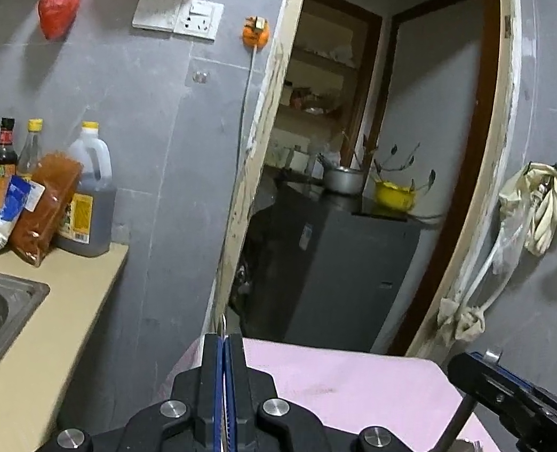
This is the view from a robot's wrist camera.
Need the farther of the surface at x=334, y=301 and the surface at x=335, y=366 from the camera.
the surface at x=334, y=301
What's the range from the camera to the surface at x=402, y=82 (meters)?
1.638 m
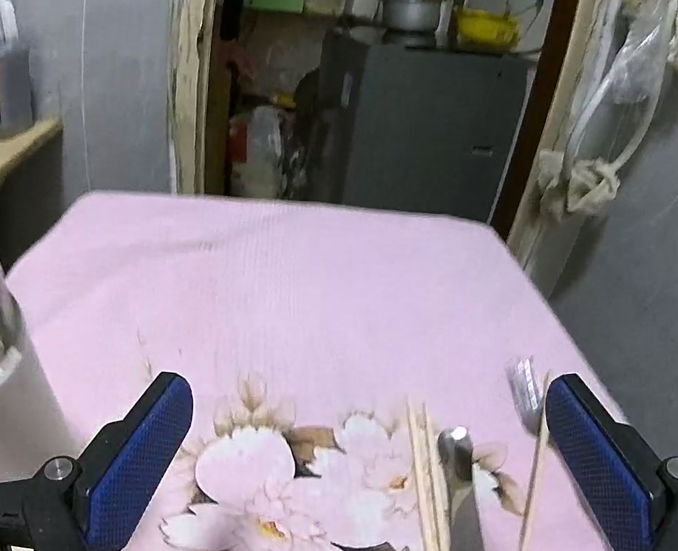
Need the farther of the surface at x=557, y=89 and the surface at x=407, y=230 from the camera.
the surface at x=557, y=89
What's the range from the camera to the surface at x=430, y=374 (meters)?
0.284 m
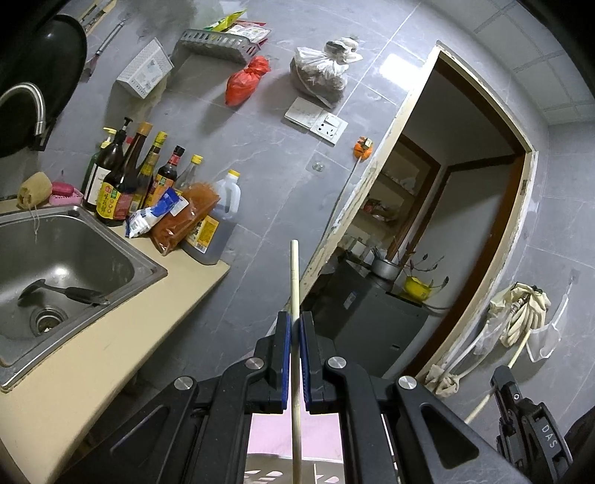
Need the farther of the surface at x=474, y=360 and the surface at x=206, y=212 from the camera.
the surface at x=474, y=360
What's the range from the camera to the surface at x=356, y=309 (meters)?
1.097 m
